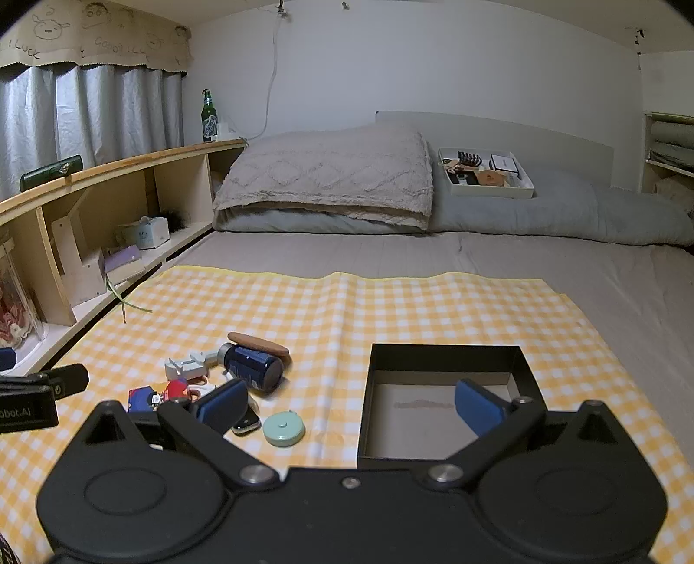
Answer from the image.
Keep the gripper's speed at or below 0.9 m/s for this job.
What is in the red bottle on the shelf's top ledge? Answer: The bottle is green; its contents aren't clear.
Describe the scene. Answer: A black gripper with blue pads faces a bed partly covered by a cloth, with an open black-rimmed box and a cluster of small items on it. Pillows and a tray of items sit at the back of the bed. Wooden shelving and grey curtains are on the left.
What is the distance between the camera and the black box located at (446, 361)? Give it in inches. Round it. Reply in plain English. Answer: Estimated at 16 inches.
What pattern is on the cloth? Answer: It has a yellow and white checked pattern.
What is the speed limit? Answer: The gripper's speed limit is 0.9 m/s.
